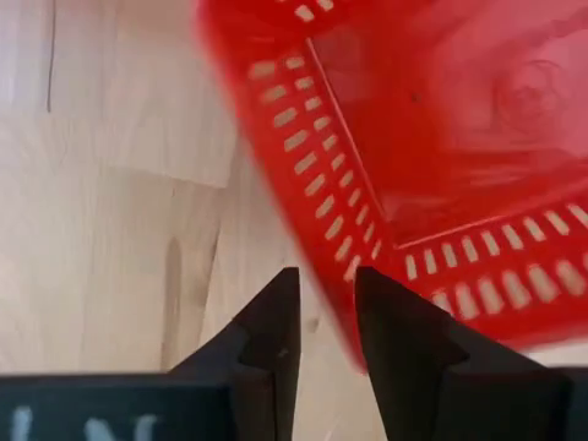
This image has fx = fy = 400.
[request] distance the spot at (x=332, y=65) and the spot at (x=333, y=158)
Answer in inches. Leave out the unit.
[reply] 1.3
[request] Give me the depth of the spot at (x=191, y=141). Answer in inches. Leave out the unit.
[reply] 5.7
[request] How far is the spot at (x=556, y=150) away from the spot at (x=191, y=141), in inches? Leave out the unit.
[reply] 5.3
